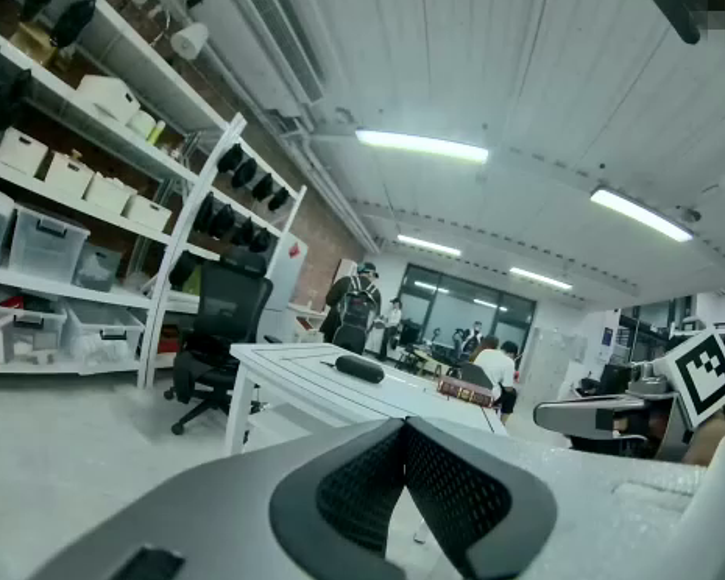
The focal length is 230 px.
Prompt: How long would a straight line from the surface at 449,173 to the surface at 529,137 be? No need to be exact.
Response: 113 centimetres.

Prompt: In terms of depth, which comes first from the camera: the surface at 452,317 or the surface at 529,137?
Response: The surface at 529,137.

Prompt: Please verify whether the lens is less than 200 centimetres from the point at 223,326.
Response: Yes.

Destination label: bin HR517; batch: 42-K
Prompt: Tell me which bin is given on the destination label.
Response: HR517

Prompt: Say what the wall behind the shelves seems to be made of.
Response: It seems to be made of brick.

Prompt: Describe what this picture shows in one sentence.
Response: A tilted wide-angle view from a gripper shows a workshop-like office with storage shelves, a white table, chairs and several people in the background.

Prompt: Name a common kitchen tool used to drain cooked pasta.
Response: A colander

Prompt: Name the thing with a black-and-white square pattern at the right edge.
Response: A fiducial marker

